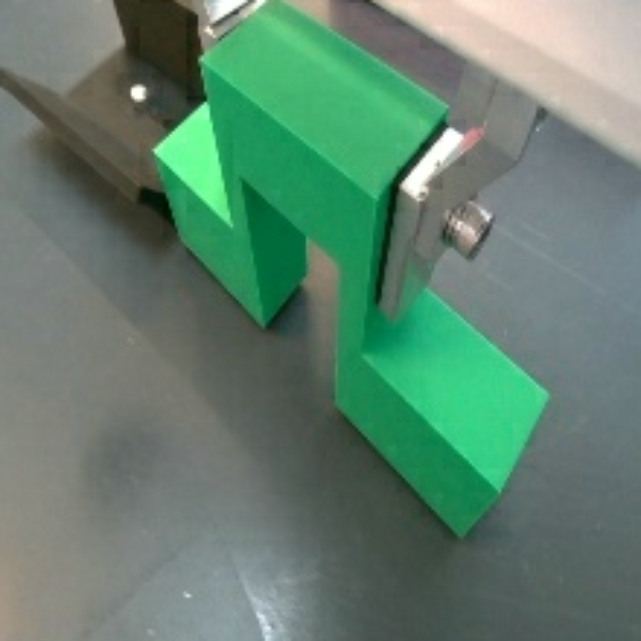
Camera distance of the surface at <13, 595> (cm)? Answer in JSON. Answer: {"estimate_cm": 16.4}
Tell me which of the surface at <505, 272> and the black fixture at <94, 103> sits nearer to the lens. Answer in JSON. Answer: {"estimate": "surface at <505, 272>"}
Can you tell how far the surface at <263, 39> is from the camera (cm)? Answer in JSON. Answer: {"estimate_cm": 12.8}
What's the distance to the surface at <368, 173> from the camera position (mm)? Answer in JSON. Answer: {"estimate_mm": 108}
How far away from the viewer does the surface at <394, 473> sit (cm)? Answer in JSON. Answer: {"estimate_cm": 18.1}
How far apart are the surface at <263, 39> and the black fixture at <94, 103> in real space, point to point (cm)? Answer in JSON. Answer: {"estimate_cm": 19.0}
